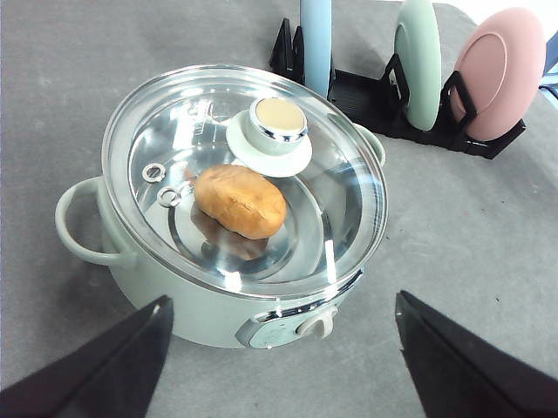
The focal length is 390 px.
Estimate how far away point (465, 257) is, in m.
0.552
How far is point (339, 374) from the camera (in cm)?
40.6
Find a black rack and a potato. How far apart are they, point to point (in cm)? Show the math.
Black rack: at (375, 104), depth ~ 67.5 cm
Potato: at (235, 195), depth ~ 36.4 cm
Difference in the image plane ~ 25.6 cm
Depth difference = 67.5 - 36.4 = 31.1 cm
Straight-line distance = sqrt(difference in the image plane**2 + depth difference**2) = sqrt(25.6**2 + 31.1**2) = 40.3 cm
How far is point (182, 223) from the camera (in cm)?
39.9
